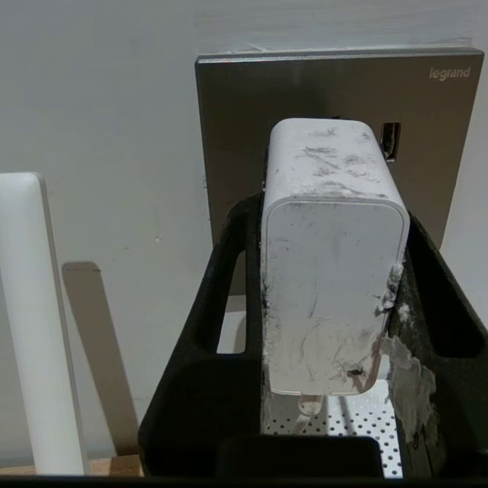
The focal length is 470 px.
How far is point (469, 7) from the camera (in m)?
0.146
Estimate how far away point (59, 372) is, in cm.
14.0
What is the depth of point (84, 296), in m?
0.189
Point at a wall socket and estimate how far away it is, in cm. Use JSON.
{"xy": [285, 90], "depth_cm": 14.6}
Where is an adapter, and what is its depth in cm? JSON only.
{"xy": [331, 257], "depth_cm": 10.2}
